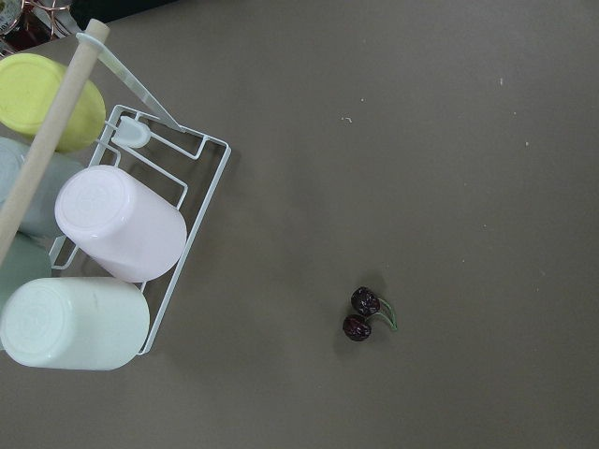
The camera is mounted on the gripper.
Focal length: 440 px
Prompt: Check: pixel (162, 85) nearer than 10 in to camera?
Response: no

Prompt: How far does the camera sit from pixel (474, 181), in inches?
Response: 17.4 in

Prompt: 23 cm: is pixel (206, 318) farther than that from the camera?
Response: yes

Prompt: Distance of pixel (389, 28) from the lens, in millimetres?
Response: 470 mm

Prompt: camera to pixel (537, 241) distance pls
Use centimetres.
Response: 42.9 cm

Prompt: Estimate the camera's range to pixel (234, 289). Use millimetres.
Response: 435 mm

